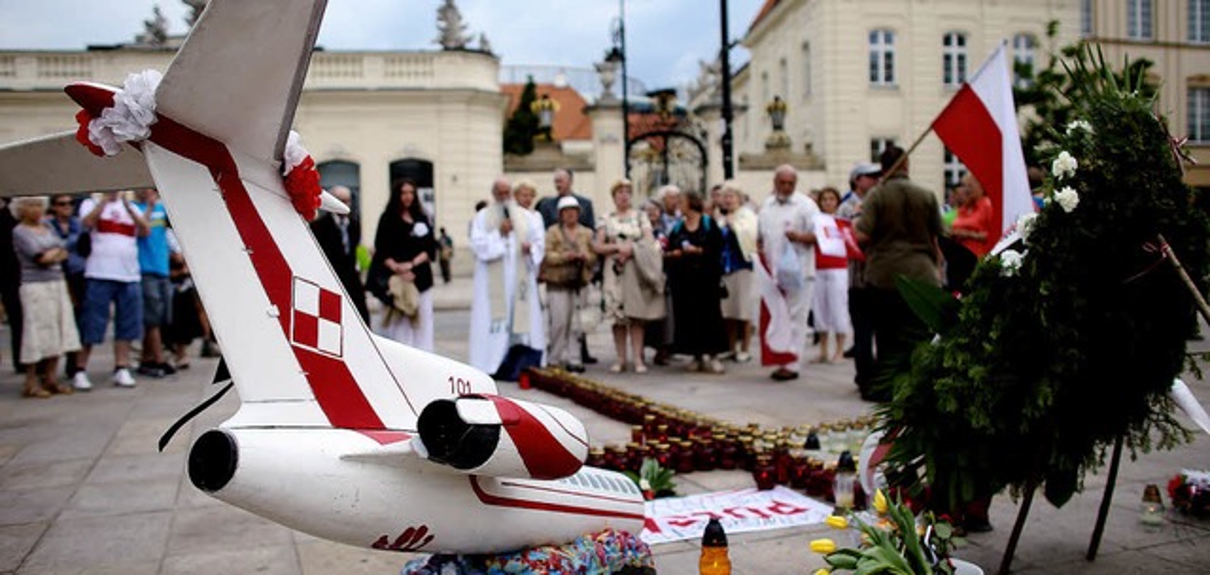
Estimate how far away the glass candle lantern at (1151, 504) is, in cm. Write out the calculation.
Edge pixels: (1153, 483), (1151, 525)
True span ~ 19.2 cm
Apparent span = sqrt((1153 - 1151)**2 + (525 - 483)**2) = 42 px
Focal length ~ 990 px
Distance from the camera = focal length * true span / apparent span = 990 * 19.2 / 42 = 452.6 cm
